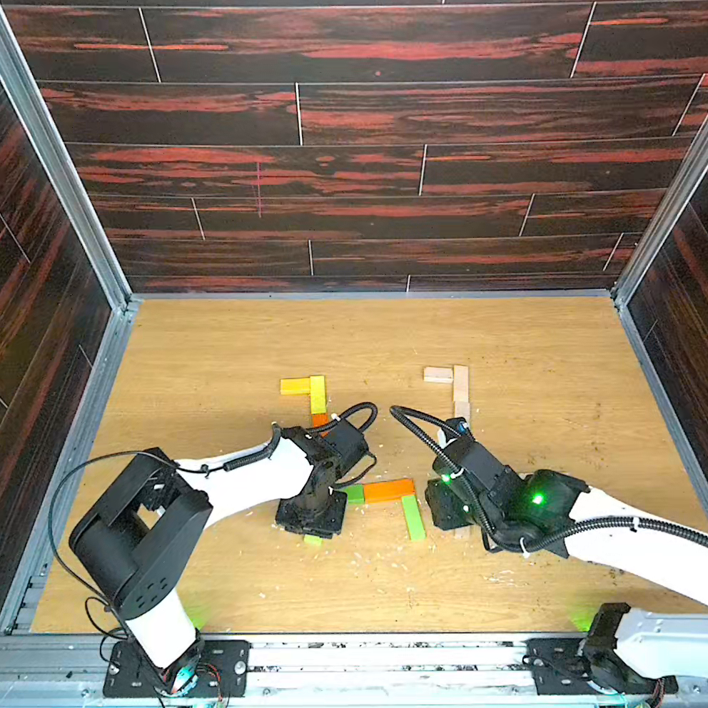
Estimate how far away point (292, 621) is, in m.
0.796
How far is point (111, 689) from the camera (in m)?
0.732
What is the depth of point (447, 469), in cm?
61.4
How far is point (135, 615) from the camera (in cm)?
46.5
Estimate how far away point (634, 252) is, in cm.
115.3
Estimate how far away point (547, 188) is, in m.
1.018
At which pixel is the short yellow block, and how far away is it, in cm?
(289, 387), 104.0 cm
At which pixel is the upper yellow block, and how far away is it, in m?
(317, 406), 1.018 m
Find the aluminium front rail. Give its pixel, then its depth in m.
(18, 679), 0.741 m
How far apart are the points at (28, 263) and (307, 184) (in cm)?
51.3
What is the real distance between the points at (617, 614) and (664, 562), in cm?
23.9
